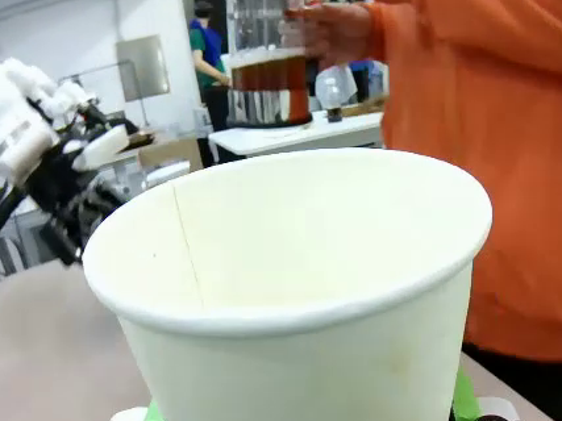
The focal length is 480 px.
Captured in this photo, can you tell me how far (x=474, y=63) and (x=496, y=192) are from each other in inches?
4.64

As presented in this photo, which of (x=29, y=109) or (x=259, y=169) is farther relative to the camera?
(x=29, y=109)

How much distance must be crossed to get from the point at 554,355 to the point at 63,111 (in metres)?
2.235

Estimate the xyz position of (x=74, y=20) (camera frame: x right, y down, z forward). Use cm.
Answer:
(-262.9, -246.0, 542.2)

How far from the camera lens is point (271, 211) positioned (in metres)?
0.136

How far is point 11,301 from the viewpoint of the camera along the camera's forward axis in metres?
0.773

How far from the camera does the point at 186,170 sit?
66.1 cm

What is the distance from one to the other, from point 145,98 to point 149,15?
44.13 inches

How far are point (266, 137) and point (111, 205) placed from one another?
129.9 cm

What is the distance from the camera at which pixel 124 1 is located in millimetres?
5632

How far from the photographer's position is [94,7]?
18.011 feet

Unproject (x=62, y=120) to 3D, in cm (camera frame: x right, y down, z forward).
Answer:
(-105.1, -44.5, 212.6)

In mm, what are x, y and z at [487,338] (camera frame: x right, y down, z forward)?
(226, 138, 478)

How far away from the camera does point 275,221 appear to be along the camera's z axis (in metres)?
0.137

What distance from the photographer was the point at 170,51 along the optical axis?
6023mm

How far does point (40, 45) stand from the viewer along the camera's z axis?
17.420 feet

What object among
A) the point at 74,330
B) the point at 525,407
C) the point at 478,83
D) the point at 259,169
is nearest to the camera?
the point at 259,169

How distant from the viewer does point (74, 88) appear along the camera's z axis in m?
2.227

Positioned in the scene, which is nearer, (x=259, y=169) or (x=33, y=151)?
(x=259, y=169)

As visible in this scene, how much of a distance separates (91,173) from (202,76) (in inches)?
162.07

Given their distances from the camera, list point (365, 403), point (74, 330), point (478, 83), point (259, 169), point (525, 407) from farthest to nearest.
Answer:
1. point (74, 330)
2. point (478, 83)
3. point (525, 407)
4. point (259, 169)
5. point (365, 403)

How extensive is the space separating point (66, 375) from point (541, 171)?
570 mm

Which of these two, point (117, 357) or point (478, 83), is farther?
point (117, 357)
